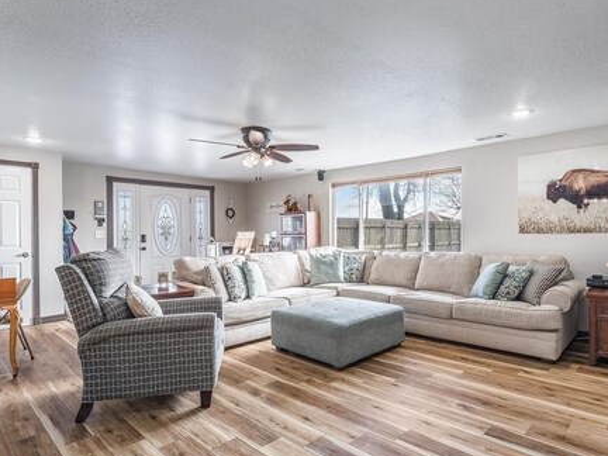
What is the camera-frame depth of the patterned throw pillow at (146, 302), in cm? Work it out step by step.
Opposite edges: (127, 284), (163, 315)
Actual size across the line of sight ≈ 31.7 cm
Size in the image = √((163 - 127)² + (315 - 284)²) = 48 px
Focal length ≈ 390 px
Depth = focal length · actual size / size in the image = 390 · 31.7 / 48 = 257.6 cm
